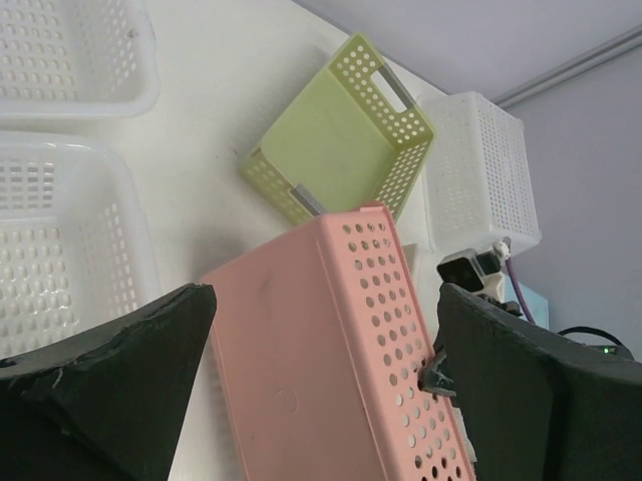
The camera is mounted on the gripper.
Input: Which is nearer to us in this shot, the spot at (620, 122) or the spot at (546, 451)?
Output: the spot at (546, 451)
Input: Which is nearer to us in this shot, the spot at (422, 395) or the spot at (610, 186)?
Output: the spot at (422, 395)
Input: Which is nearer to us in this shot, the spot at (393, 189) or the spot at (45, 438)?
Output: the spot at (45, 438)
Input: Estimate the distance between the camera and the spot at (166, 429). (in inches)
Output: around 4.4 in
